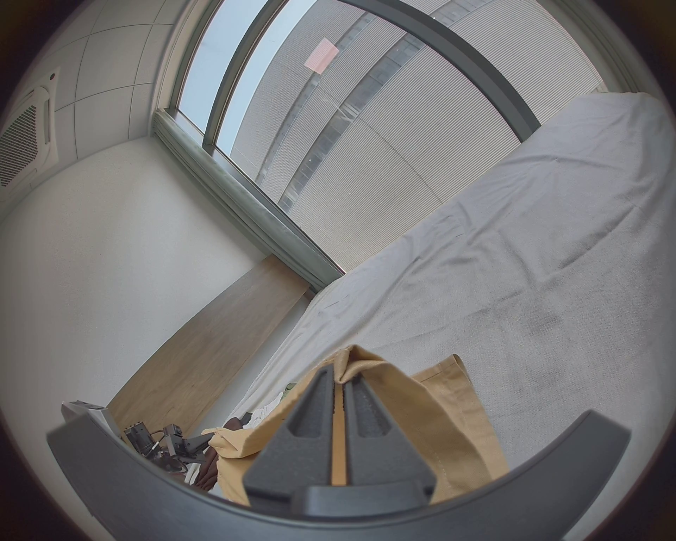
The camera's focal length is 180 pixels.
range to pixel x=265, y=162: 1158 mm
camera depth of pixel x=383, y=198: 960 mm
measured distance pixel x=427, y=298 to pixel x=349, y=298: 431 mm
